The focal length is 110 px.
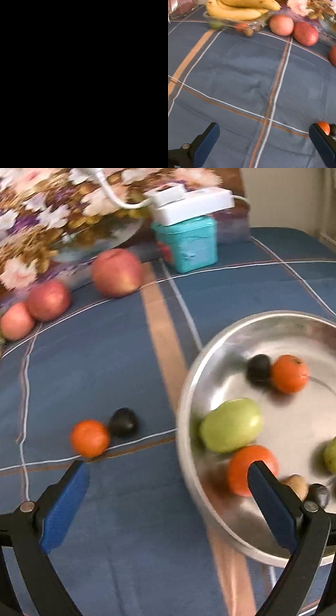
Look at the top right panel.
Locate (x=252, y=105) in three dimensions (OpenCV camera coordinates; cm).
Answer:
(0.2, 3.9, 19.4)

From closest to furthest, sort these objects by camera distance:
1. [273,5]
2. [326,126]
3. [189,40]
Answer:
[326,126], [273,5], [189,40]

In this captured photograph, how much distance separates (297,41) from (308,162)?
1.031ft

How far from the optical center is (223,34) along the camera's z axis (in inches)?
10.87

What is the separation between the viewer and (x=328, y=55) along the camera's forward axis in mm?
279

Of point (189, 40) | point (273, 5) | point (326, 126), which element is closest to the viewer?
point (326, 126)

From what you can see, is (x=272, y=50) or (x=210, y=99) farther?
(x=272, y=50)

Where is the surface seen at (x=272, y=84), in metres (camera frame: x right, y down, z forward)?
(0.043, 0.001, 0.217)

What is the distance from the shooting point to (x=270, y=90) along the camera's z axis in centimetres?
21.1

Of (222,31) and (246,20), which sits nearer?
(246,20)

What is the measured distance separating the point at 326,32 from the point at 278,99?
0.964ft

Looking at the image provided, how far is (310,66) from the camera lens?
0.243 meters

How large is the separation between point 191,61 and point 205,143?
0.218 meters

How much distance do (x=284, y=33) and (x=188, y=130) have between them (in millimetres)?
330

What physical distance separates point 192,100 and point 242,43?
0.588 ft

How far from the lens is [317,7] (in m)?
0.222

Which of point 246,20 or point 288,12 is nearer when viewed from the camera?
point 246,20

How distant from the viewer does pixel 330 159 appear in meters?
0.049

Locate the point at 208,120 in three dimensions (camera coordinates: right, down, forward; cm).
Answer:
(-8.1, 6.4, 17.6)

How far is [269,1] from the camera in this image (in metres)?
0.213

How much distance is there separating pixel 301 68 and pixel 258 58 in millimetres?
106

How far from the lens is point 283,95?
208 mm

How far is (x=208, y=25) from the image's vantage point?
296mm
